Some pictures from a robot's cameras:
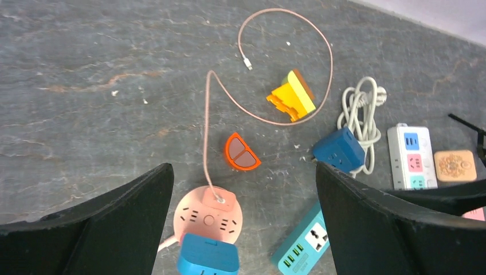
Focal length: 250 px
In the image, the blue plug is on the right.
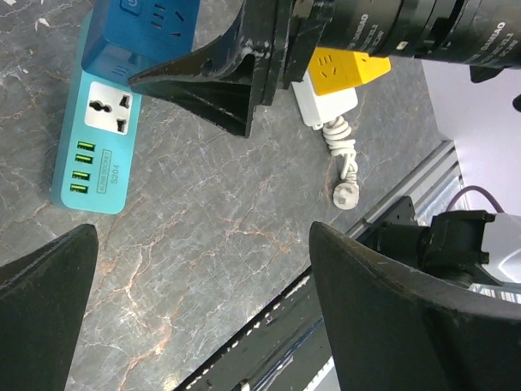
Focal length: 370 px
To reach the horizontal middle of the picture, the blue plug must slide right.
